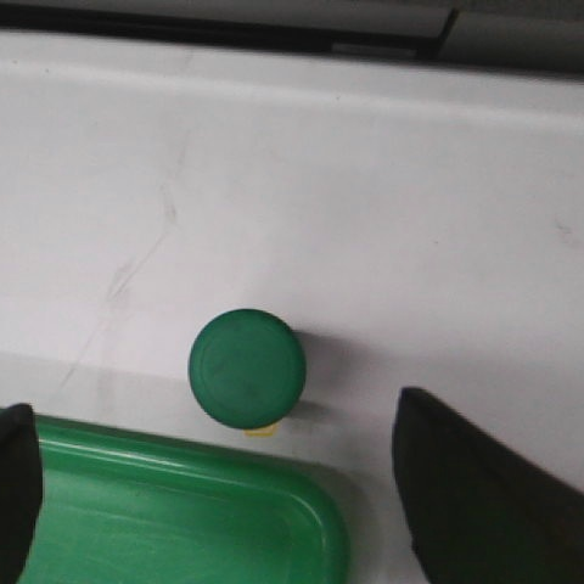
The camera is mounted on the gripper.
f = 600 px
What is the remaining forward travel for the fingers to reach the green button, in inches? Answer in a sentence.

The forward distance from the fingertips along the gripper's pointing direction to the green button is 3.0 in.

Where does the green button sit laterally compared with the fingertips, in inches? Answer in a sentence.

The horizontal offset in the image from the tool tip to the green button is 0.3 in to the right.

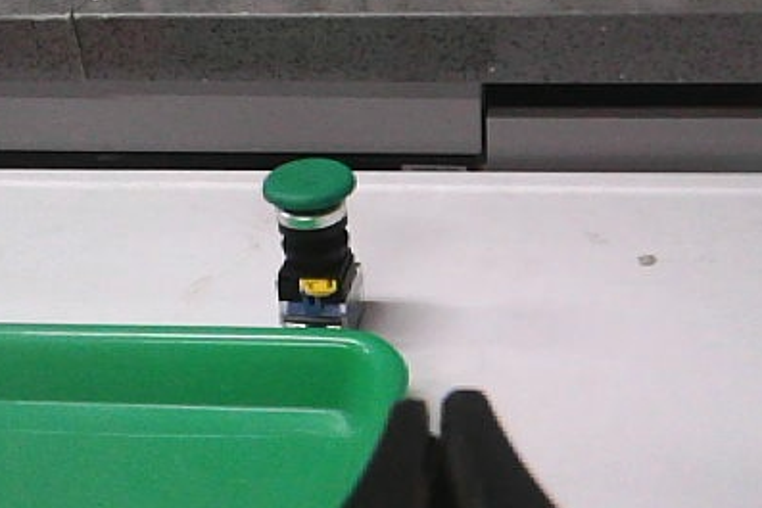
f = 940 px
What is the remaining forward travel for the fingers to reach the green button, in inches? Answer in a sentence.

The forward distance from the fingertips along the gripper's pointing direction to the green button is 10.4 in.

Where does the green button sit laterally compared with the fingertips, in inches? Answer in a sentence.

The horizontal offset in the image from the tool tip to the green button is 2.1 in to the left.

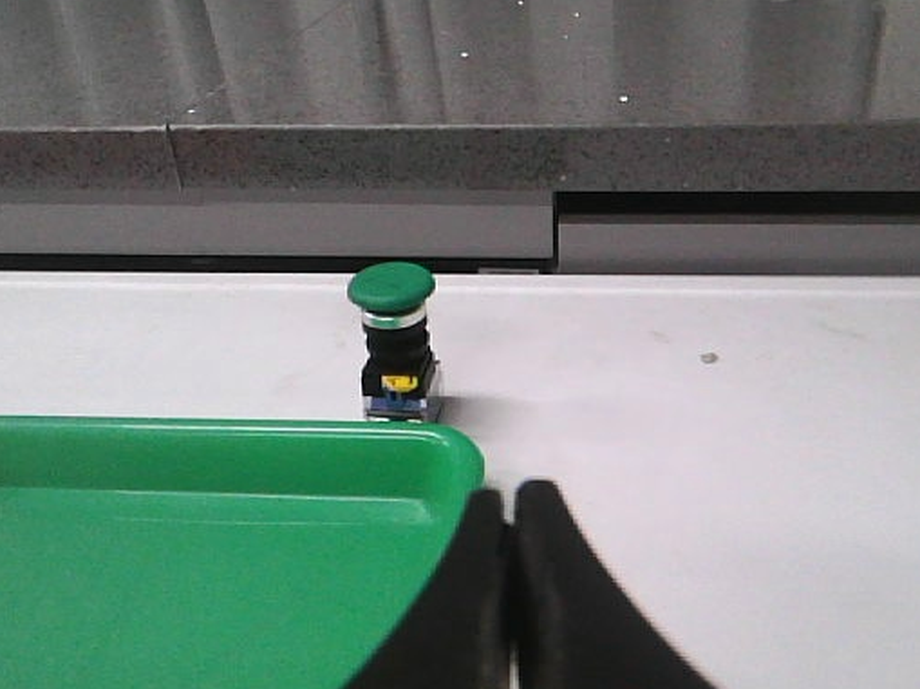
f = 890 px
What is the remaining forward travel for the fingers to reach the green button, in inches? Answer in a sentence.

The forward distance from the fingertips along the gripper's pointing direction to the green button is 10.4 in.

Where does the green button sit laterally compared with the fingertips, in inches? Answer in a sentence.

The horizontal offset in the image from the tool tip to the green button is 2.1 in to the left.

